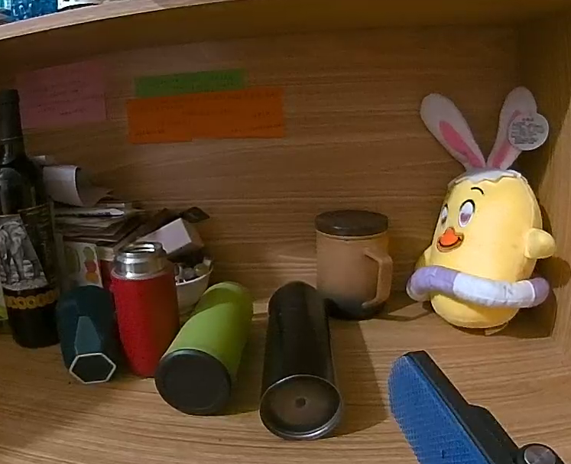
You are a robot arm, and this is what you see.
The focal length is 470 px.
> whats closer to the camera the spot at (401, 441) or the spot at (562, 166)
the spot at (401, 441)
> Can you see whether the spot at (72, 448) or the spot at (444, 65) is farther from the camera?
the spot at (444, 65)
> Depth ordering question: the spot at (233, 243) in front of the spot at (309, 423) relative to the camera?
no
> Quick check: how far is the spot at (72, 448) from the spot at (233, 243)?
about 367 mm
